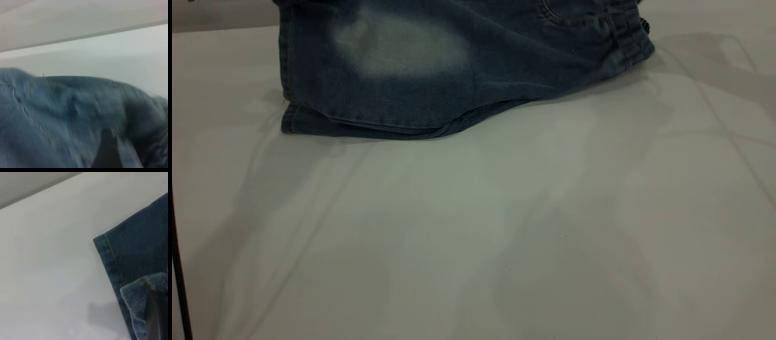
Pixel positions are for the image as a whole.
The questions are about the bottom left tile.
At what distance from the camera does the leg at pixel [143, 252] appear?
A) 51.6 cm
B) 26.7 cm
B)
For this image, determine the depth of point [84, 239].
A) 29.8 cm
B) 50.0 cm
A)
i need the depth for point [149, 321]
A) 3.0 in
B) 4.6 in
B)
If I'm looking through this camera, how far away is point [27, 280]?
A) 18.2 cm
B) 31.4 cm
B)
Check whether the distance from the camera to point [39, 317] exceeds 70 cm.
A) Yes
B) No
B)
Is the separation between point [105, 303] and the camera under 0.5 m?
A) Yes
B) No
A)
